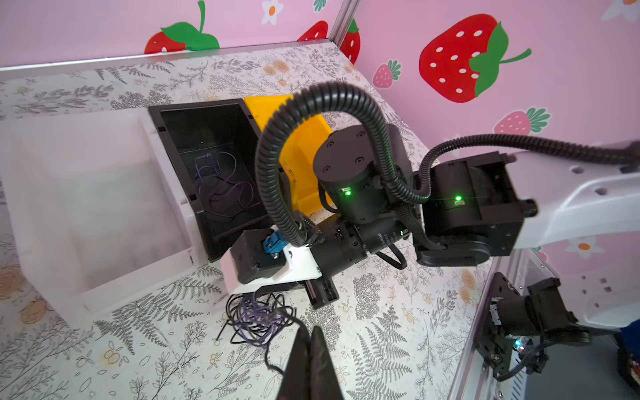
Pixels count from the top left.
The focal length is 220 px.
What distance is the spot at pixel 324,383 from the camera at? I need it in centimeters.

6.5

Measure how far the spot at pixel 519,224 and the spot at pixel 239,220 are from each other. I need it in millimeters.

298

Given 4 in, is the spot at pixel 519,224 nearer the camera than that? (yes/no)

no

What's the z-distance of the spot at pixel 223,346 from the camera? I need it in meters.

0.254

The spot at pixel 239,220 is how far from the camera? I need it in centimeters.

32.1

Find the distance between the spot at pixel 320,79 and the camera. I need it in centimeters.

55.1

